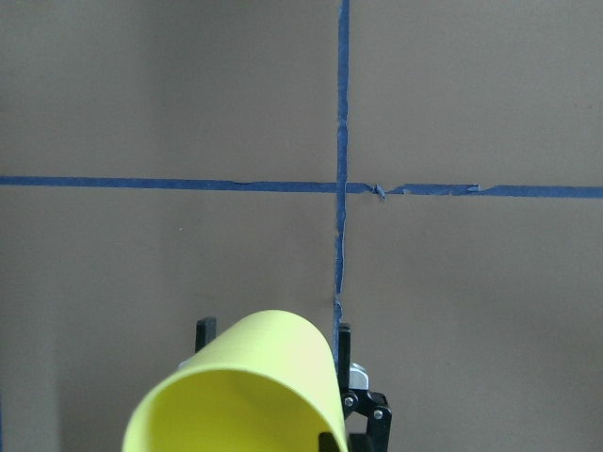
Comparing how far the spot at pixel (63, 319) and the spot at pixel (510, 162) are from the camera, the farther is the spot at pixel (63, 319).
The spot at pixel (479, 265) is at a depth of 404 mm.
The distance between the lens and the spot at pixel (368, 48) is 404 mm.
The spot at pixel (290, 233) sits 433 mm from the camera.
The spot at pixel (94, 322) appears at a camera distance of 480 mm.
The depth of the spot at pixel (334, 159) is 419 mm.
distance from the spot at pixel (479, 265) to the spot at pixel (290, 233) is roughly 180 mm
